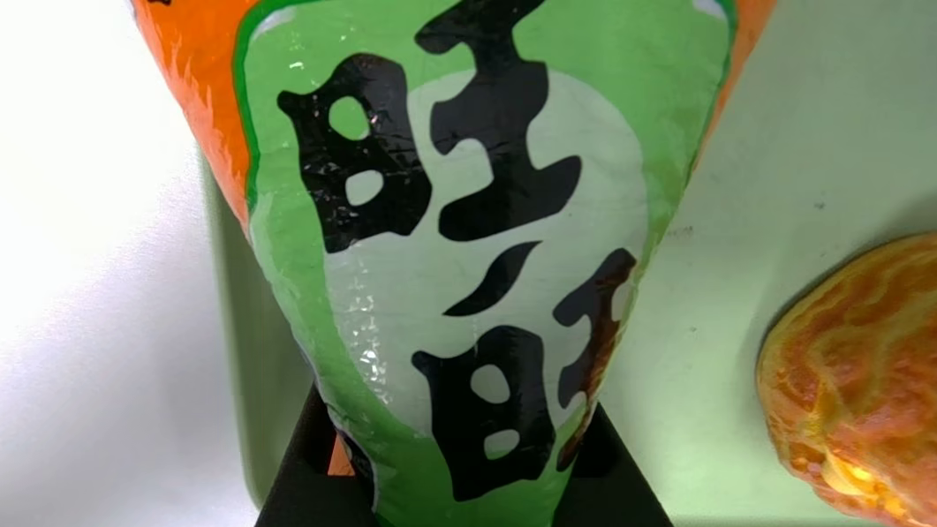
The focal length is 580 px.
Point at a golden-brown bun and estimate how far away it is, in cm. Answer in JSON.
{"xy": [854, 347], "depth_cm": 13.1}
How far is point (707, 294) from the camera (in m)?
0.151
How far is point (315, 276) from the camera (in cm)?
6.3
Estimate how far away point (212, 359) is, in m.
0.162
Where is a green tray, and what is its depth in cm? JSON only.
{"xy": [819, 182], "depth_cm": 13.6}
